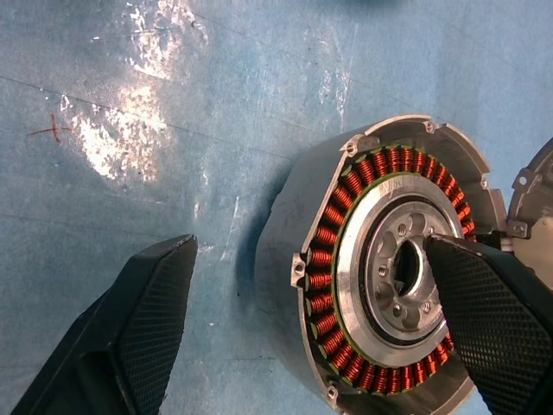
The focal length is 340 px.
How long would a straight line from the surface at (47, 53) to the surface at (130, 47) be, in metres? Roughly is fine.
Roughly 0.02 metres.
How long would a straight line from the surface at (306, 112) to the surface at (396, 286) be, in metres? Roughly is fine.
Roughly 0.07 metres.
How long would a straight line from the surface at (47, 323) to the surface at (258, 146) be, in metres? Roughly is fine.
Roughly 0.08 metres.
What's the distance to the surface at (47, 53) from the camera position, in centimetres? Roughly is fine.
Roughly 9 centimetres from the viewpoint.
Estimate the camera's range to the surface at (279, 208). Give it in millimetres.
Looks like 111 millimetres.
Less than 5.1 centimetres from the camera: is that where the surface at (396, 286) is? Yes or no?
No.
